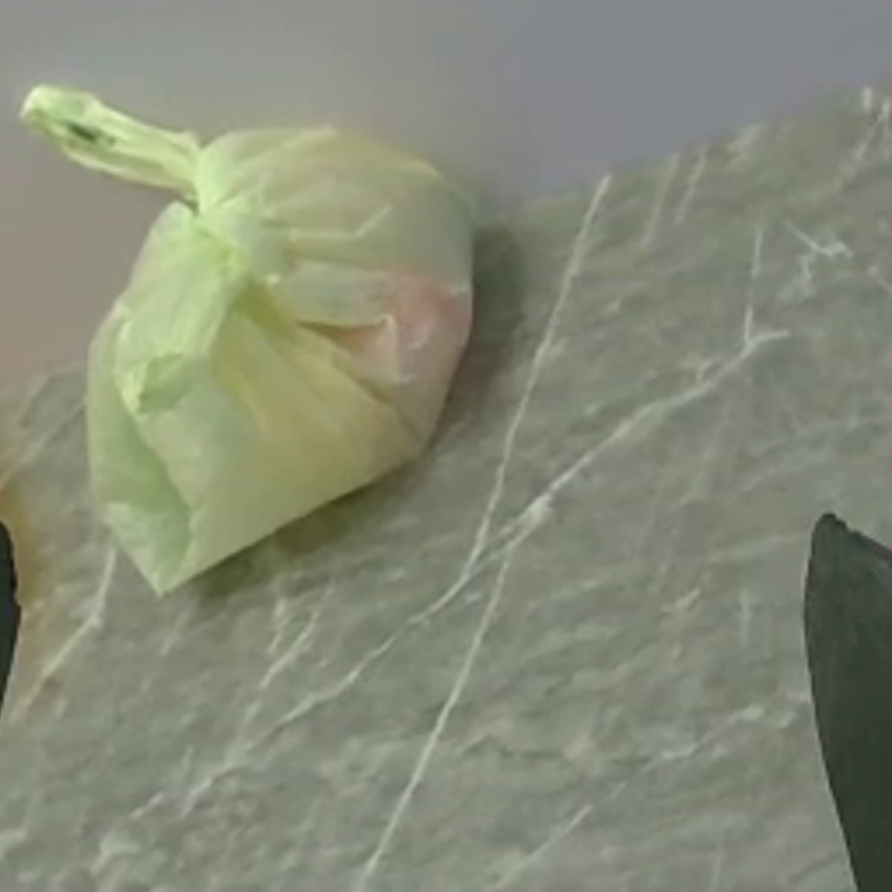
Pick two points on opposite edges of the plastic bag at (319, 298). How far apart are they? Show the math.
Actual size ≈ 20.2 cm
Edge pixels: (96, 340), (471, 270)
Apparent size = sqrt((471 - 96)^2 + (340 - 270)^2) = 381 px
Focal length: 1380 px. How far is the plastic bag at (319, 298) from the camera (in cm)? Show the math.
Depth = focal length * actual size / apparent size = 1380 * 20.2 / 381 = 73.2 cm
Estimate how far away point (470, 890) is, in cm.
52.8
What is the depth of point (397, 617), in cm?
65.1
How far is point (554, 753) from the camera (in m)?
0.556
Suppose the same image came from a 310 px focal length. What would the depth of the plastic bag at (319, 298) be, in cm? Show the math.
Depth = focal length * actual size / apparent size = 310 * 20.2 / 381 = 16.4 cm
